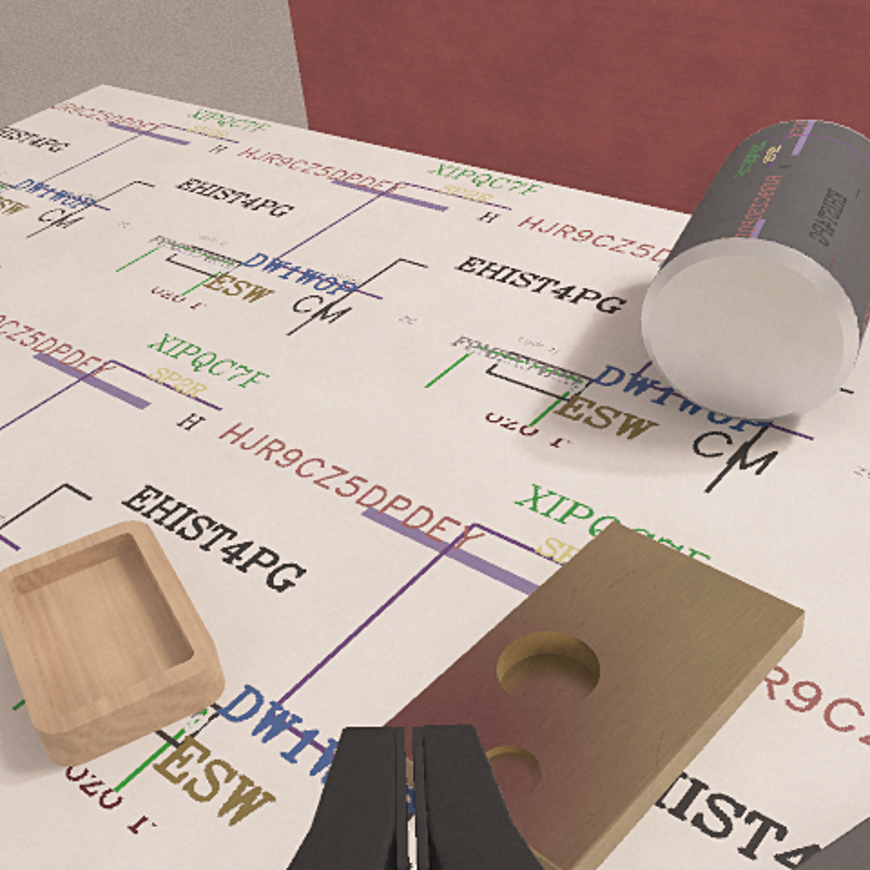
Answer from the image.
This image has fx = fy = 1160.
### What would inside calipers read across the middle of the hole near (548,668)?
2.9 cm

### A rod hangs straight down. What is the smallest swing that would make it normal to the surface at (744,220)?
10 deg

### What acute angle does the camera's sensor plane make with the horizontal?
54 deg

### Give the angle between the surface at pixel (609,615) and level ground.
0 deg

